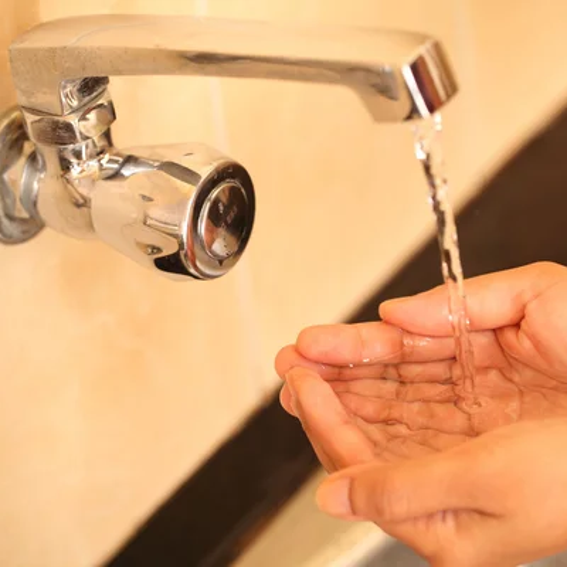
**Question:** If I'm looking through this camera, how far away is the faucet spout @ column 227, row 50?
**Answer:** Looks like 43.1 cm.

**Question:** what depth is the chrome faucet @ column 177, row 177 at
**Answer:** Around 47.3 cm.

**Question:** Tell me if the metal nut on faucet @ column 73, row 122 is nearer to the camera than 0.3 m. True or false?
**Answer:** false

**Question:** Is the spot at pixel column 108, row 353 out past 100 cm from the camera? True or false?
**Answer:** false

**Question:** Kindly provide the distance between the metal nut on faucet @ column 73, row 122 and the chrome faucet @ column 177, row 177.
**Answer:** About 4.3 cm apart.

